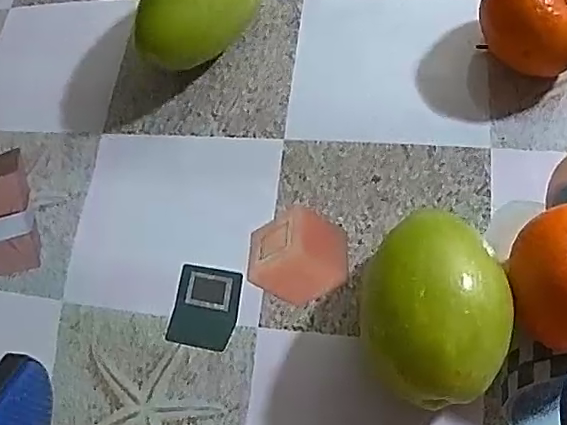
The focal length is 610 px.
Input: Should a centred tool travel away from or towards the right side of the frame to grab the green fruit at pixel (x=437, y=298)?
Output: towards
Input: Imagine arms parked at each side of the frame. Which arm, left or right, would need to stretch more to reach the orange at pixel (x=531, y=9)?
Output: left
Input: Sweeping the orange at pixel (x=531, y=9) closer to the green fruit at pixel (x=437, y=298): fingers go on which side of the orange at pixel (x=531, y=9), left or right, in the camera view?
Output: right
